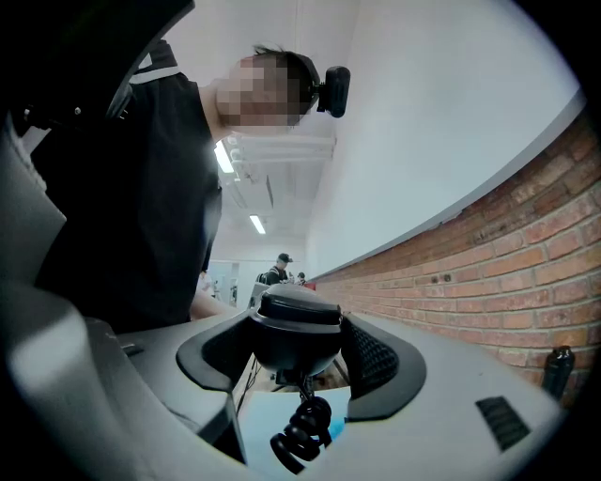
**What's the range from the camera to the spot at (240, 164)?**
1.79 meters

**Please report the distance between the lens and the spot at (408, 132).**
0.44 meters

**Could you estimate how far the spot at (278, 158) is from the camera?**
1.72 meters

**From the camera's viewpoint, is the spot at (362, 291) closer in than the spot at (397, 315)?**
no

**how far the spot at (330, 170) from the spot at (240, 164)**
1.25 meters

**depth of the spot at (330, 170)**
1.78 meters

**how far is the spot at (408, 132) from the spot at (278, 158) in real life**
1.62 meters

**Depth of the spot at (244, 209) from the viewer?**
2.95 meters

